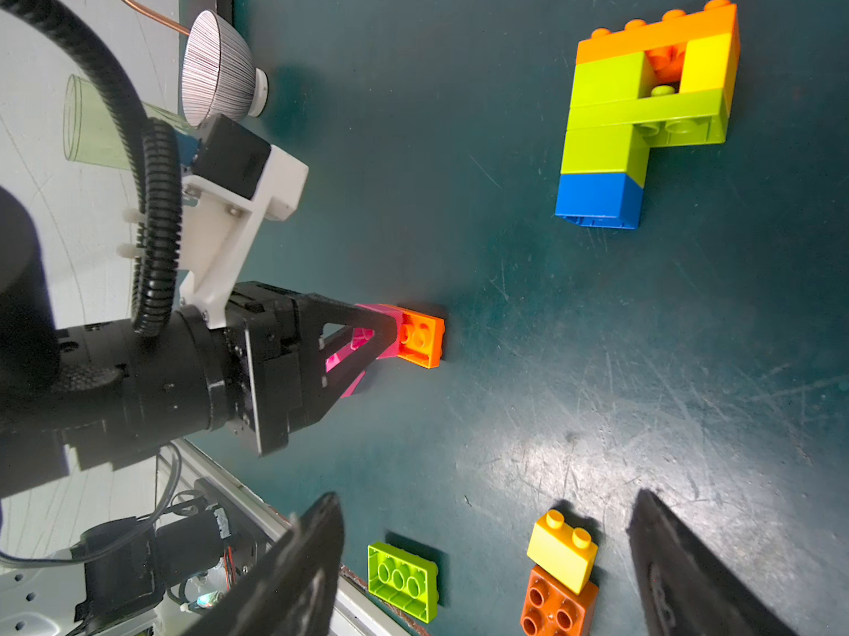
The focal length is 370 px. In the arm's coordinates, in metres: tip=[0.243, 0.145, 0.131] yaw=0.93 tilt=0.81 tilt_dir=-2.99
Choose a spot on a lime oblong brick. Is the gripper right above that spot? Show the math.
Lime oblong brick: pixel (403, 578)
Spot straight below the gripper: (626, 420)
Error right in the picture ≈ -0.156 m
Error up in the picture ≈ -0.125 m
Picture right, in the arm's axes = (cos(yaw), sin(yaw)) = (cos(0.93), sin(0.93)) = (0.598, 0.802)
Picture up, in the arm's axes = (-sin(yaw), cos(yaw)) = (-0.802, 0.598)
Move = error right * picture right + error up * picture up = -0.156 * (0.598, 0.802) + (-0.125) * (-0.802, 0.598) = (0.007, -0.200) m
Target = tip + move = (0.243, 0.145) + (0.007, -0.200) = (0.250, -0.055) m
Distance to move = sqrt(0.007^2 + (-0.200)^2) = 0.200 m
Lined up (within 0.02 m)? 0.200 >= 0.02, so no
